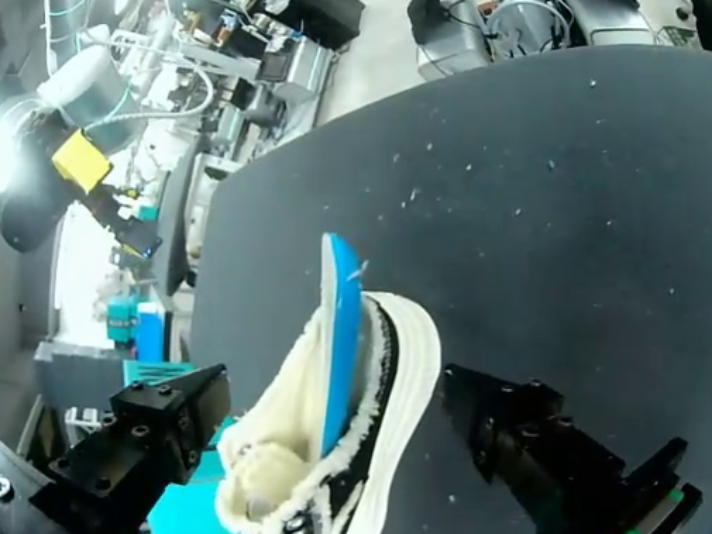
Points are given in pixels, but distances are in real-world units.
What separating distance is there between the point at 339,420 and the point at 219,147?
129.89 inches

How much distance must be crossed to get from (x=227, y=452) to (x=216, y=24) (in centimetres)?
263.5

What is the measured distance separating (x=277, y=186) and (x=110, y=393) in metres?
1.707

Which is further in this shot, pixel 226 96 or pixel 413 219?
pixel 226 96

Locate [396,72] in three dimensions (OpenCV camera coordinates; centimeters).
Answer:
(22.5, -98.8, 127.8)

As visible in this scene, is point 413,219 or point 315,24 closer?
point 413,219

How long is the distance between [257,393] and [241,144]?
3.049 metres

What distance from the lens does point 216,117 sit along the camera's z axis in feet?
9.372

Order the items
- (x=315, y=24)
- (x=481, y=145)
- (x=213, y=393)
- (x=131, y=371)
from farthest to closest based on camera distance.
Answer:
(x=315, y=24) → (x=131, y=371) → (x=481, y=145) → (x=213, y=393)

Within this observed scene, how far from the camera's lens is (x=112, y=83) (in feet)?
0.779

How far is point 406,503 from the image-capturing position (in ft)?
0.514

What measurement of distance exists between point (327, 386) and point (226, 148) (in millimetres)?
3259

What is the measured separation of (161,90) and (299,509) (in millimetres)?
4319

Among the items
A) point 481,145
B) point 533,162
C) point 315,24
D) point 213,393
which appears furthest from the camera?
point 315,24

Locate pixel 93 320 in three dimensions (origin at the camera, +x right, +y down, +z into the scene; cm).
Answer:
(-458.0, 95.3, 366.7)

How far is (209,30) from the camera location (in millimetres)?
1562

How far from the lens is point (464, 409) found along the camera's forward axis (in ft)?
0.268

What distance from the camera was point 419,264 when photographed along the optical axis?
0.619 feet

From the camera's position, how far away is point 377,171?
229mm

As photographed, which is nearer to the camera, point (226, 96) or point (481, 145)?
point (481, 145)

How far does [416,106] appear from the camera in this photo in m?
0.207

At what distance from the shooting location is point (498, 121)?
0.511 feet

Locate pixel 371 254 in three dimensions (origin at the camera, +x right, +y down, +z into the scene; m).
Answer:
(0.012, -0.009, 0.220)
